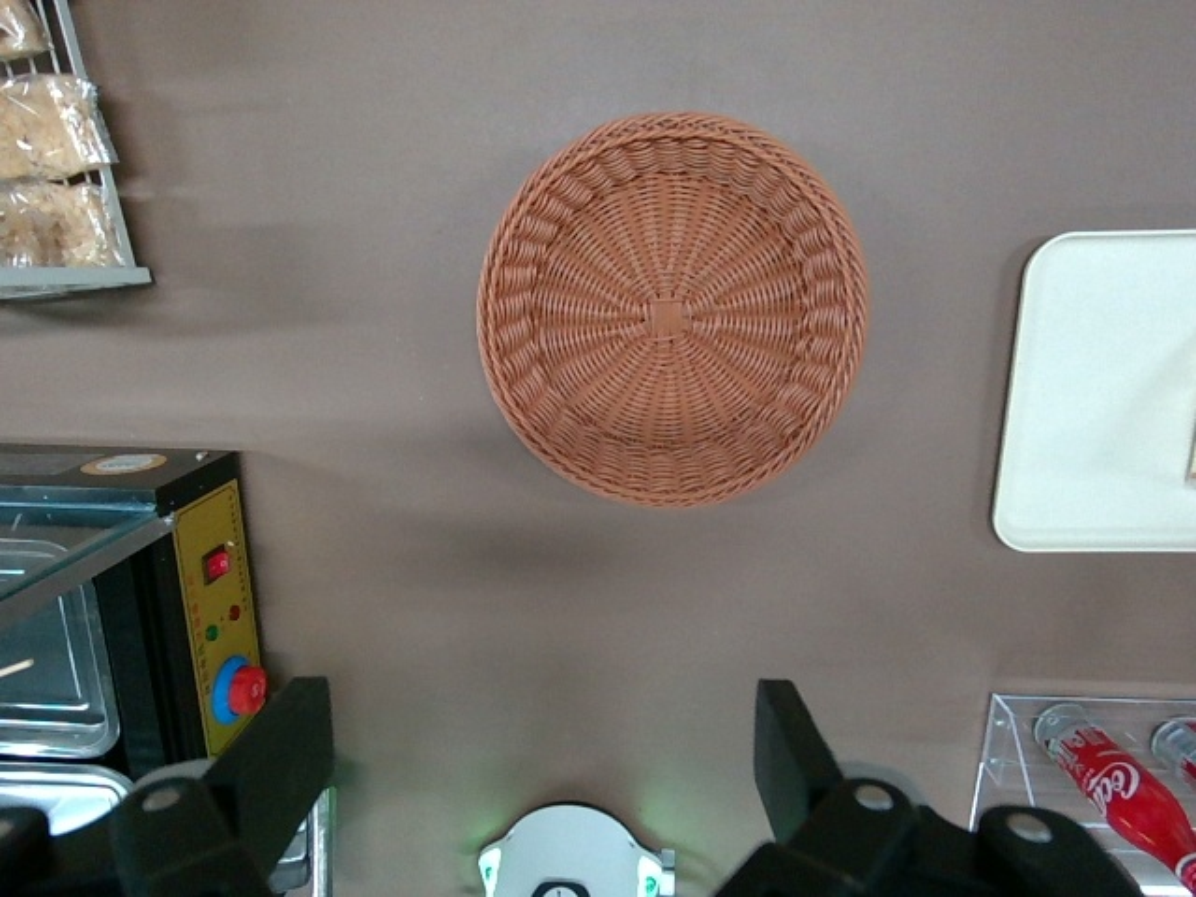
> How broad is the basket at (675, 290)?
(A) 18.0 inches
(B) 11.3 inches
(B)
> Range to the basket at (675, 290)?
(A) 22.9 inches
(B) 41.5 inches
(A)
